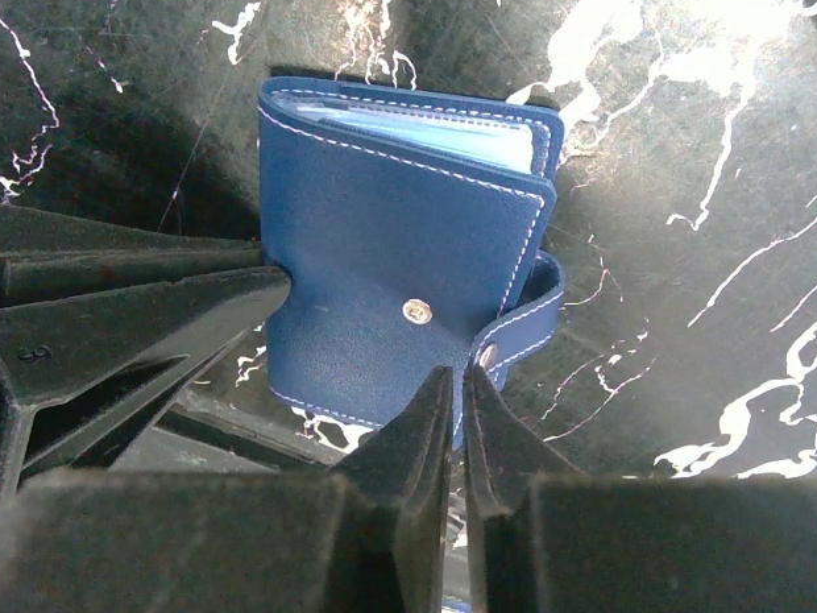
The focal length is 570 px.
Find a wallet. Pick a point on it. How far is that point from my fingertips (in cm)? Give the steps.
Where the fingertips would meet: at (456, 376), depth ~ 14.9 cm
Wallet: at (410, 190), depth ~ 14.2 cm
Ahead = object depth - fingertip depth = 14.2 - 14.9 = -0.7 cm
Right of the fingertips ~ -1.1 cm
Down from the fingertips ~ -4.7 cm
Straight-line distance = sqrt(ahead**2 + right**2 + down**2) = sqrt((-0.7)**2 + (-1.1)**2 + (-4.7)**2) = 4.9 cm
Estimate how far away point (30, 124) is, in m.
0.149
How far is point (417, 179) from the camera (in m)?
0.140
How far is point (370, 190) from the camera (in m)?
0.143
